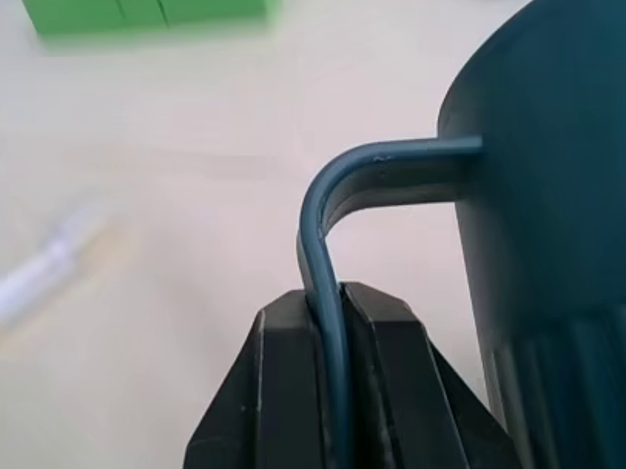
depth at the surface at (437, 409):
6.5 cm
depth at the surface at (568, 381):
7.4 cm
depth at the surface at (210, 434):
6.5 cm
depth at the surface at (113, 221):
27.7 cm
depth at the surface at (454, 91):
10.1 cm
